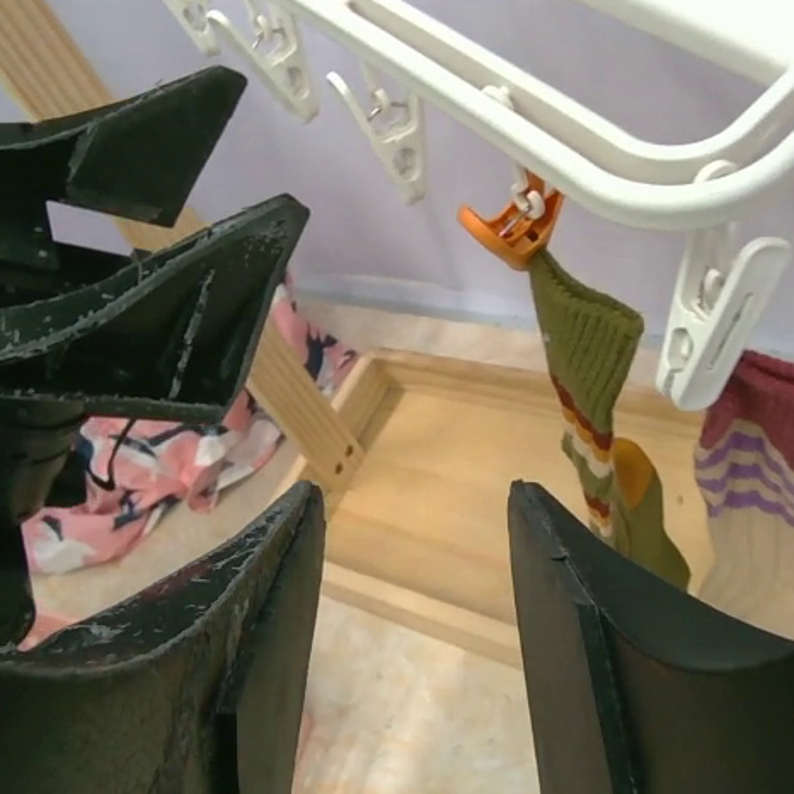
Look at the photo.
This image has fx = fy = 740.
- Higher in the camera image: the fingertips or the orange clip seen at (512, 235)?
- The orange clip seen at (512, 235).
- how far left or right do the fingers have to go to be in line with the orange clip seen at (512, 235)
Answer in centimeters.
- 2.6 centimeters right.
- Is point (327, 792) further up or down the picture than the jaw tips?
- Down.
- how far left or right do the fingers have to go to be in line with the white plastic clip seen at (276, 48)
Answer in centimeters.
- 6.0 centimeters left.
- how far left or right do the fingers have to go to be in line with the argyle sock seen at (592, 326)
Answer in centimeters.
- 5.0 centimeters right.
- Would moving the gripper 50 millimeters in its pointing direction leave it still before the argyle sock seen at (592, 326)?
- Yes.
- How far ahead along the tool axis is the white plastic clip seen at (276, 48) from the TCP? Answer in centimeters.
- About 21.1 centimeters.
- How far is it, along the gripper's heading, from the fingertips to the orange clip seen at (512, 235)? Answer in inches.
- About 4.0 inches.
